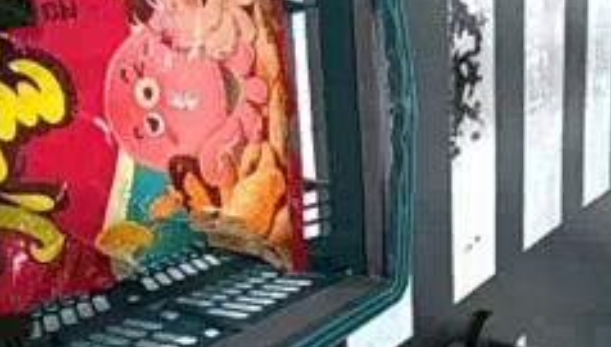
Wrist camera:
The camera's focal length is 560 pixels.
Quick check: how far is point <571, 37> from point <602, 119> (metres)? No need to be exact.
0.8

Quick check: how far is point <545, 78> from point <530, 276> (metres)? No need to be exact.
1.0

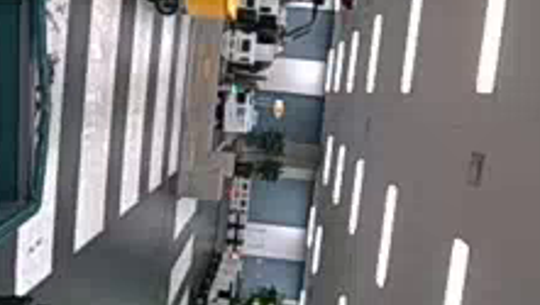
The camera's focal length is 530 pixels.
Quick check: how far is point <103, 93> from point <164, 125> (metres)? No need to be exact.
2.1

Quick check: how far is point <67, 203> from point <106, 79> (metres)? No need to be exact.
0.9

